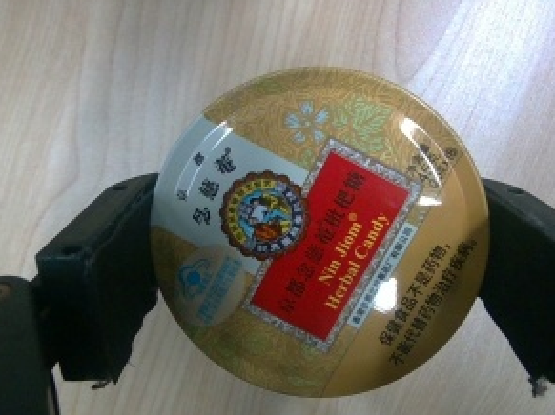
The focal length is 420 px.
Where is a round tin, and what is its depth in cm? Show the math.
Position in the image: (321, 217)
Opposite edges: (153, 232), (487, 232)
Size in pixels = 487 - 153 = 334 px
Actual size ~ 6.8 cm
Depth = focal length * actual size / size in pixels = 420 * 6.8 / 334 = 8.6 cm
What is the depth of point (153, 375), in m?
0.18
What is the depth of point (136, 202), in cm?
8.4
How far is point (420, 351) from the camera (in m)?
0.09
